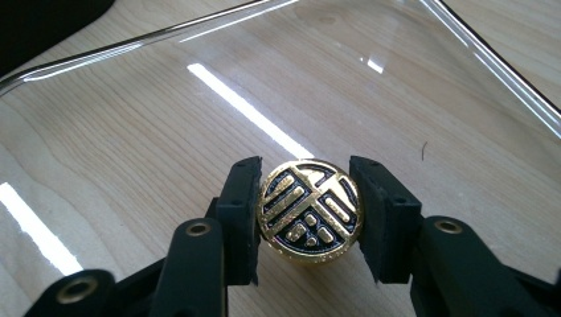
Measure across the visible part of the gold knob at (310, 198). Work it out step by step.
Physical span ≈ 2.9 cm
Edges: (310, 159), (310, 262)
Span in pixels = 262 - 159 = 103 px
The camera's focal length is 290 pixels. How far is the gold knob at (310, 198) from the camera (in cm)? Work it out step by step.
Distance from the camera = focal length × physical span / span in pixels = 290 × 2.9 / 103 = 8.2 cm
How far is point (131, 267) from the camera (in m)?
0.119
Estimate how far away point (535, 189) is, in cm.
12.8
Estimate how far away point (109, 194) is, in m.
0.133
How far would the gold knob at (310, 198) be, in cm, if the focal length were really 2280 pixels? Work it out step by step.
Distance from the camera = focal length × physical span / span in pixels = 2280 × 2.9 / 103 = 64.2 cm
